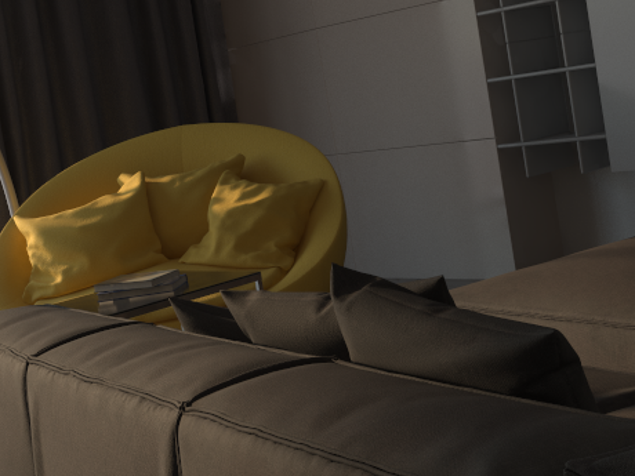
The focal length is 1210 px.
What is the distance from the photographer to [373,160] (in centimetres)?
646

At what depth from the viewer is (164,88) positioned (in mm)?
7119

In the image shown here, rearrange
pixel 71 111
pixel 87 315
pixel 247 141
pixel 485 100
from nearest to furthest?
pixel 87 315
pixel 247 141
pixel 485 100
pixel 71 111

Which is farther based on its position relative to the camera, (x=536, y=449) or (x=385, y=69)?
(x=385, y=69)

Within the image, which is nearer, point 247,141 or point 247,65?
point 247,141

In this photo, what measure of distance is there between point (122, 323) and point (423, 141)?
3.90m

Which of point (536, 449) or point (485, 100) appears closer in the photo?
point (536, 449)

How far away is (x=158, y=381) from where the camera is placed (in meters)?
1.91

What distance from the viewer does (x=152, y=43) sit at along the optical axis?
7080 millimetres

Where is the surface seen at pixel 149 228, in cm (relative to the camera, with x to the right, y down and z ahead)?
(-69, -4, 503)

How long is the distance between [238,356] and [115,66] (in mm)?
5230

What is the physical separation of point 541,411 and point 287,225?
11.5ft

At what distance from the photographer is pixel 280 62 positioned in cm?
698

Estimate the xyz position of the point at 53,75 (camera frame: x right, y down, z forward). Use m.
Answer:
(-1.45, -0.90, 6.70)

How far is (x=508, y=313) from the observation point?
11.1 ft

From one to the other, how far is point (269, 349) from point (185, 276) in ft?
5.51

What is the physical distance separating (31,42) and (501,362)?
17.7 feet

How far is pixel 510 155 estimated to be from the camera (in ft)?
19.2

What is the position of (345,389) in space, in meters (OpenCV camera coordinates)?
(0.04, 0.19, 1.57)

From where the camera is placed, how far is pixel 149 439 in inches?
71.6

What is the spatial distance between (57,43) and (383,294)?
5255 millimetres

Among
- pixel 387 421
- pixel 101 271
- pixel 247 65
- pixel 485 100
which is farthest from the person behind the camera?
pixel 247 65

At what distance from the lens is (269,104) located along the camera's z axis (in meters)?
7.19
